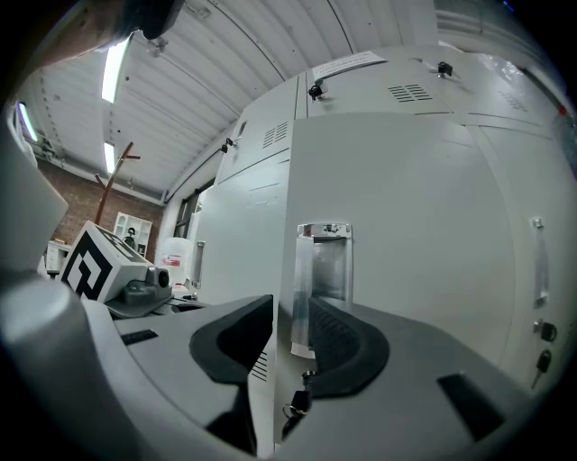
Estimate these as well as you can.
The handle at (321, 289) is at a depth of 0.105 m.
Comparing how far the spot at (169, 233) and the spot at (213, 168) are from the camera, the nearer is the spot at (213, 168).
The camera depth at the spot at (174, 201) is 2.929 m.
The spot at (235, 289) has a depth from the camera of 0.208 m.
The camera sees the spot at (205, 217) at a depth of 0.309 m.
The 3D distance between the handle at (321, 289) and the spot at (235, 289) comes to 0.164 m.
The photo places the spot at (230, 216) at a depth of 0.262 m.
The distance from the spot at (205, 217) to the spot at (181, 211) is 3.841 m.
